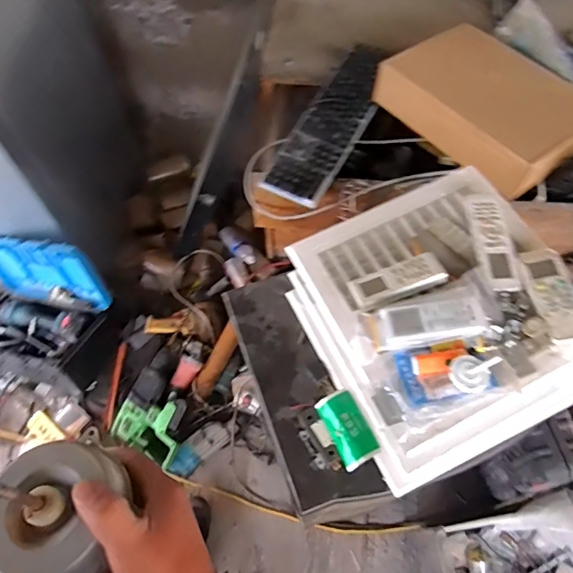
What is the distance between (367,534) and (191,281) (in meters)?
1.023

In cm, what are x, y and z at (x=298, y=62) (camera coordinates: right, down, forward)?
(2.8, -53.7, 108.1)

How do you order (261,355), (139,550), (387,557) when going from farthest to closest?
(387,557) > (261,355) > (139,550)

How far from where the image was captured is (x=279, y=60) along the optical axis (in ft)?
3.512

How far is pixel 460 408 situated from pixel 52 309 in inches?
51.12

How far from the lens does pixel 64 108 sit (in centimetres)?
247.2

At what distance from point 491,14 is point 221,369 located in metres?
1.266

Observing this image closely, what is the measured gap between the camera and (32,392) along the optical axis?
1.507m

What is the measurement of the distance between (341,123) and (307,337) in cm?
49.9

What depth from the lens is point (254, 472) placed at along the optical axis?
139.7 cm

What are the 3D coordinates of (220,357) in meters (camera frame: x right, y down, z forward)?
(-0.214, 0.232, 1.478)

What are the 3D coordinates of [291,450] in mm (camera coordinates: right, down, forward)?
(7, 235, 647)

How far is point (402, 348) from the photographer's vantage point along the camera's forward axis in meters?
0.565

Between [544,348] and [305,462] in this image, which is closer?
[544,348]

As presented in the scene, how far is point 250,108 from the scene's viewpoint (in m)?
1.101

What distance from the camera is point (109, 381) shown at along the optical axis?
148.3cm

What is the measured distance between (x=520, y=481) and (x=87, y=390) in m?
1.224

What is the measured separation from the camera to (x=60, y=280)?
1445 millimetres

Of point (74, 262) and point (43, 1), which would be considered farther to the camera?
point (43, 1)

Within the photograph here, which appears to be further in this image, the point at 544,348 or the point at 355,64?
the point at 355,64

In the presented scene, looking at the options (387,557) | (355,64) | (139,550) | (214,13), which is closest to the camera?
(139,550)

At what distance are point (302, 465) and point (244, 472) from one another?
84.5 cm

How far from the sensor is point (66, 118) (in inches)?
99.89
